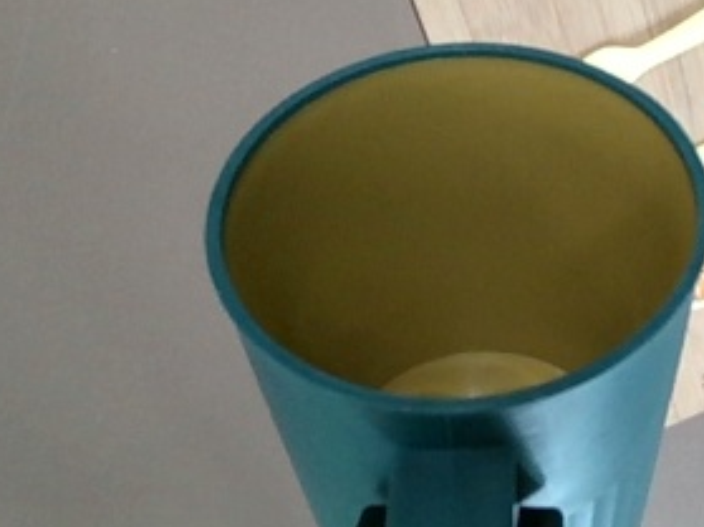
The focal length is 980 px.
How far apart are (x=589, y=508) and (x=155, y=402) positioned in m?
0.456

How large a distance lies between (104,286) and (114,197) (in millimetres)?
52

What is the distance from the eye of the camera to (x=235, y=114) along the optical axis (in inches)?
20.23

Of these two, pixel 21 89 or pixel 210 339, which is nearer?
pixel 21 89

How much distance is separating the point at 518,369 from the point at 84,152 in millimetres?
357

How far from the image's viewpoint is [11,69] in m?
0.496

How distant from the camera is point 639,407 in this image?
0.472 feet

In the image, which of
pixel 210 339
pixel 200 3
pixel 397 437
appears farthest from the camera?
pixel 210 339

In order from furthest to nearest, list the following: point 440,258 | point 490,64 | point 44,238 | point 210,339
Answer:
point 210,339
point 44,238
point 440,258
point 490,64

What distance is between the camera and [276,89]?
509mm

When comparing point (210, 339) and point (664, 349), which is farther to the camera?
point (210, 339)

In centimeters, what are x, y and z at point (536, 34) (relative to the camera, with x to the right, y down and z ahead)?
(9.4, -11.7, 48.7)

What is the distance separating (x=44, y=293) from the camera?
550 mm

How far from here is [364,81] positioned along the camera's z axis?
0.577 ft

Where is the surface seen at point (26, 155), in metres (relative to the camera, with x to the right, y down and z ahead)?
(-0.158, -0.054, 0.516)

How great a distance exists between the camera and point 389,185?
0.188 metres

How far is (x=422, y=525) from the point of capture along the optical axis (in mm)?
129

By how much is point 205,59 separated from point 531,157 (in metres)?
0.345

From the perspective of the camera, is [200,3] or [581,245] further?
[200,3]

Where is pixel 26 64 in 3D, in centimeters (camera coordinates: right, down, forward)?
(-15.3, -9.6, 49.6)

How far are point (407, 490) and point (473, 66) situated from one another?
0.260 ft

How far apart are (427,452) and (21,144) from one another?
0.420 meters

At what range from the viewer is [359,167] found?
0.184m
